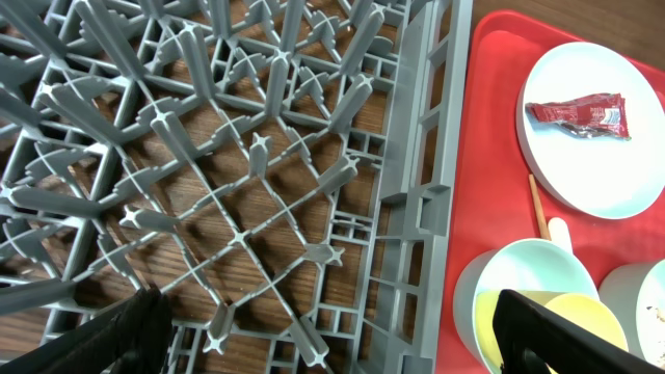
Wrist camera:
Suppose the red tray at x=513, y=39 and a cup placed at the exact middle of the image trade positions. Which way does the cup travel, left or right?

right

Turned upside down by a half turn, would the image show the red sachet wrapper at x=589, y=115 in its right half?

no

